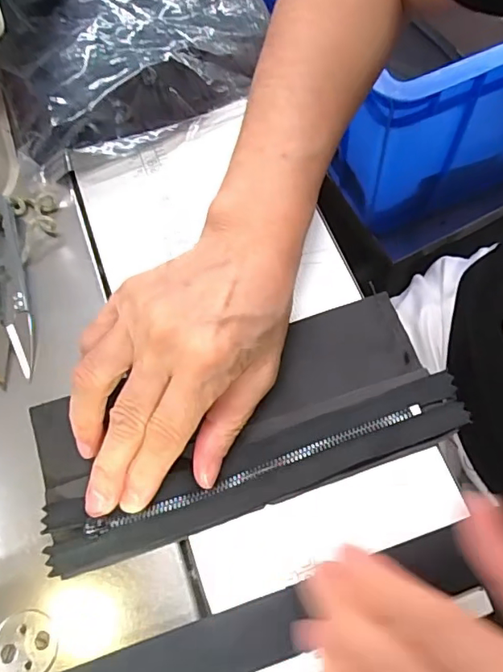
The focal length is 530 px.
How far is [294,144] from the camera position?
0.26 meters

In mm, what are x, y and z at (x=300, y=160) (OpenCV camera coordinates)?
(24, -85, 258)

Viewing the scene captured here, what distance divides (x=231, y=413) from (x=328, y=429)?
0.05 m

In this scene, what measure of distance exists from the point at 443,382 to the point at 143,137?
0.21 meters

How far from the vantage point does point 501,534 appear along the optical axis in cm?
17.6

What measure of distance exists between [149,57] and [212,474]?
0.22 metres

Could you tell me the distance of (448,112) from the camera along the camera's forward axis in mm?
425

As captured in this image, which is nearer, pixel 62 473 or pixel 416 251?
pixel 62 473

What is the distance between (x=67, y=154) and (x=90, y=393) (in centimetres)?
14.8

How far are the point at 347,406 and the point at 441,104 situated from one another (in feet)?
0.95

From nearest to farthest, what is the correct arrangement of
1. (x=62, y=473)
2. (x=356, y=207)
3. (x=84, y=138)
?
(x=62, y=473) → (x=84, y=138) → (x=356, y=207)

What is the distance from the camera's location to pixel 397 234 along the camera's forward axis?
57.1 centimetres

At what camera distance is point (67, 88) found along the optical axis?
0.958 feet

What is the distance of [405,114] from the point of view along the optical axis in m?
0.41

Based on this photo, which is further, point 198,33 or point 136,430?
point 198,33

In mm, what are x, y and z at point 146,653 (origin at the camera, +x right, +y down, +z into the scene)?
(-41, 126, 214)

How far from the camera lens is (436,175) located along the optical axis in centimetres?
52.4

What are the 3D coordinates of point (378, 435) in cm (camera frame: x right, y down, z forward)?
(5.8, 4.5, 23.8)

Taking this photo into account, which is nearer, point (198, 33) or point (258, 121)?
point (258, 121)

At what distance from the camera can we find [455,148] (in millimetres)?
490

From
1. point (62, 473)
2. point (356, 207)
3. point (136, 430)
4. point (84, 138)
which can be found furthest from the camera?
point (356, 207)

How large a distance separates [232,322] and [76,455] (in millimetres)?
100

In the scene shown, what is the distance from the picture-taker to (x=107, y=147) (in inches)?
11.86
